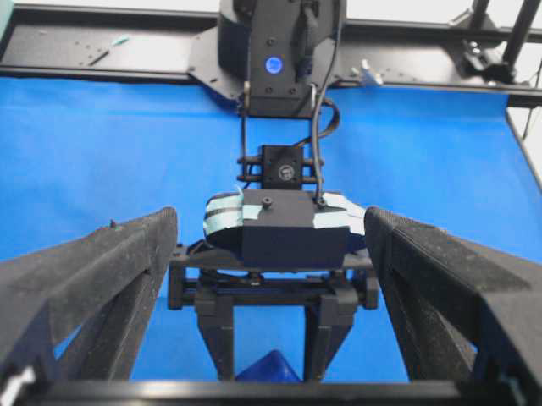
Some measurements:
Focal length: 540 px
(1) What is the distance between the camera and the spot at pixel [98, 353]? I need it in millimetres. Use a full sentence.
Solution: The spot at pixel [98, 353] appears at a camera distance of 127 millimetres.
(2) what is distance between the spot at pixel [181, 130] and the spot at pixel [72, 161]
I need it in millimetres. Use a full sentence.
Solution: The direct distance between the spot at pixel [181, 130] and the spot at pixel [72, 161] works out to 129 millimetres.
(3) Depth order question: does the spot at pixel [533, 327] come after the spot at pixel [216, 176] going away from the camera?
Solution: no
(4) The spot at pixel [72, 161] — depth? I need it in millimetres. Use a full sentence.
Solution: The depth of the spot at pixel [72, 161] is 600 millimetres.
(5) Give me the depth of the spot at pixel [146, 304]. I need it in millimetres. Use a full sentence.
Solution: In this image, the depth of the spot at pixel [146, 304] is roughly 142 millimetres.
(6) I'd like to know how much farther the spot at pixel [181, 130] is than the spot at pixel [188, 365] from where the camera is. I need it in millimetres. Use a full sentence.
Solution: The additional distance from the camera to the spot at pixel [181, 130], beyond the spot at pixel [188, 365], is 194 millimetres.
